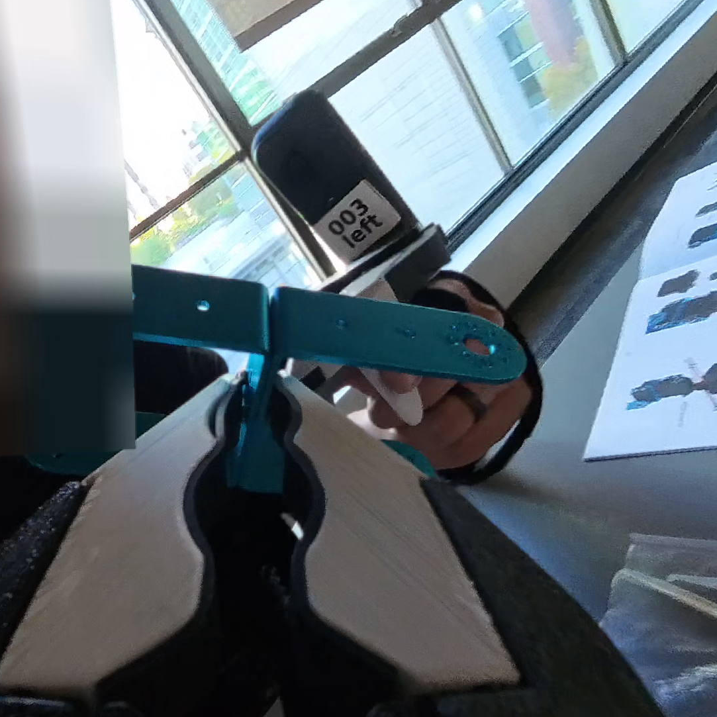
- whats closer to the camera the blue bracket assembly @ [383, 338] or point [643, 173]
Return JSON.
- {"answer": "blue bracket assembly @ [383, 338]"}
- Note to self: check how much farther point [563, 520] is from the camera than point [503, 356]. (in centimeters) Return JSON.
- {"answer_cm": 16.8}
- Depth reading at point [241, 26]? (in centimeters) Return JSON.
- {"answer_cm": 194.8}
- For this image, determine the depth of point [198, 224]. (in centimeters) Return JSON.
- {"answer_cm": 204.2}
- What is the depth value of point [417, 512]? (in centimeters) Return JSON.
- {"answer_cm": 8.8}
- Depth of point [400, 170] from the viewer? (in centimeters) Return JSON.
- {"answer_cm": 262.4}
- How far is point [643, 173] from the blue bracket assembly @ [383, 338]? (in centimeters) Return JSON.
- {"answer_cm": 332.1}
